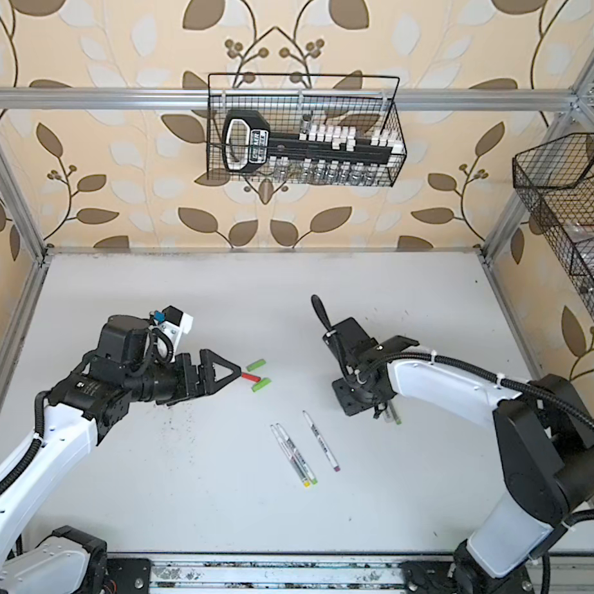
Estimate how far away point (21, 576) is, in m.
0.523
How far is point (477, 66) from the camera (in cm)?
90.4
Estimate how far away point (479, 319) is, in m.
1.105
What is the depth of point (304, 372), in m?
1.008
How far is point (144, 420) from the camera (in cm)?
94.9
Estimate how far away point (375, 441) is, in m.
0.902
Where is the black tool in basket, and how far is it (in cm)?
(250, 143), 86.0 cm
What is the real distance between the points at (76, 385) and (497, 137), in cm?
98.3
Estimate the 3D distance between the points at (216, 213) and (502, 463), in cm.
86.3
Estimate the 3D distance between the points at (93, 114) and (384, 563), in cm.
100.7
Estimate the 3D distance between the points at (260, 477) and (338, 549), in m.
0.173
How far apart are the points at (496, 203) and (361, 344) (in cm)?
67.1
